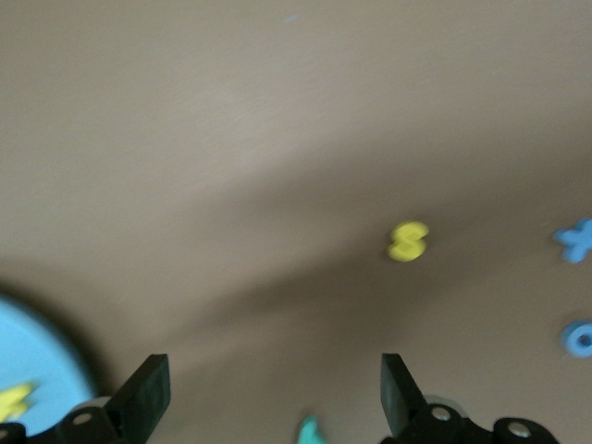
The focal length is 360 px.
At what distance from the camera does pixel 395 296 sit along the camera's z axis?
0.823 ft

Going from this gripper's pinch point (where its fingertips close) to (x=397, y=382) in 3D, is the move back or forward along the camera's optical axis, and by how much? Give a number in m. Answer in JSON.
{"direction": "back", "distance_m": 0.040}

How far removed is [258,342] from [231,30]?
20.6cm

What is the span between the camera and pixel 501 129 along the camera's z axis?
22.8 centimetres

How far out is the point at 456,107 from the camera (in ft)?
0.739

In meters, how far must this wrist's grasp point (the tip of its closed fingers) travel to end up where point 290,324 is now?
0.090

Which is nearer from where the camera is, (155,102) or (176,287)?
(155,102)

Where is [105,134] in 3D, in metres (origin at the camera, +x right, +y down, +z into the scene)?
(-0.123, -0.058, 0.227)

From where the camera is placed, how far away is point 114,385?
0.261 meters

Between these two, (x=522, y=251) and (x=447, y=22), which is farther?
(x=522, y=251)

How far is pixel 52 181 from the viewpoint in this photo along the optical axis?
23.2cm

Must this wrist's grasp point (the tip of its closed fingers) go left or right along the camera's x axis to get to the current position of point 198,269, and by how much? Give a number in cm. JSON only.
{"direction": "left", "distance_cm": 5.8}

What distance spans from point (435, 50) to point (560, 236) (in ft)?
0.489

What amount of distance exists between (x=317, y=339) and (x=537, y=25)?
0.245 metres

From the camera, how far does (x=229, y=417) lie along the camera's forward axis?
26.8 centimetres

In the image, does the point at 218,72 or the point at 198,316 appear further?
the point at 198,316

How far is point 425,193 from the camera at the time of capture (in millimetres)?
236

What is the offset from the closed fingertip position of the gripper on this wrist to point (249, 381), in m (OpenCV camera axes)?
(-0.026, 0.052, 0.098)

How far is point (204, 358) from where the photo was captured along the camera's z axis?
25.8cm

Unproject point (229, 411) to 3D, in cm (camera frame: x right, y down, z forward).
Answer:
(-5.2, 13.9, 26.7)

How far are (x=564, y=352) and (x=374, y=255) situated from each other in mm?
162

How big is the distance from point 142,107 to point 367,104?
141mm

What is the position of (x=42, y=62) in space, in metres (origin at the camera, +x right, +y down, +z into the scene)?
(-0.157, -0.100, 0.217)

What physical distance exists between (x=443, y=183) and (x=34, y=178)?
0.878ft

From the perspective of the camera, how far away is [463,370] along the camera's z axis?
0.263 m
